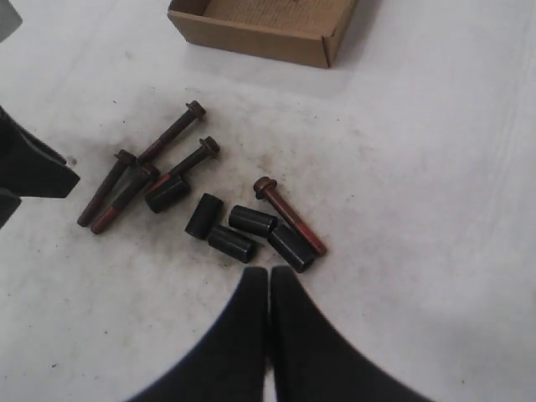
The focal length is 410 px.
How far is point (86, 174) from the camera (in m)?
0.378
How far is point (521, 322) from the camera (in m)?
0.253
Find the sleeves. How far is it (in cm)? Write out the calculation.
Position in the image: (230, 230)
Endpoints: (209, 232), (254, 254)
Span in pixels = sqrt((254 - 209)**2 + (254 - 232)**2) = 50 px
Real span ~ 3.8 cm
Distance = focal length * real span / span in pixels = 410 * 3.8 / 50 = 31.2 cm
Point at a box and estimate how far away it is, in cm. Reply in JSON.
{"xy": [251, 38], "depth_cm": 35.5}
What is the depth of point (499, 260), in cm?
26.9
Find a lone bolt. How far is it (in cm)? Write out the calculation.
Position in the image: (289, 213)
Endpoints: (258, 180), (326, 247)
Span in pixels = sqrt((326 - 258)**2 + (247 - 180)**2) = 95 px
Real span ~ 7.1 cm
Distance = focal length * real span / span in pixels = 410 * 7.1 / 95 = 30.6 cm
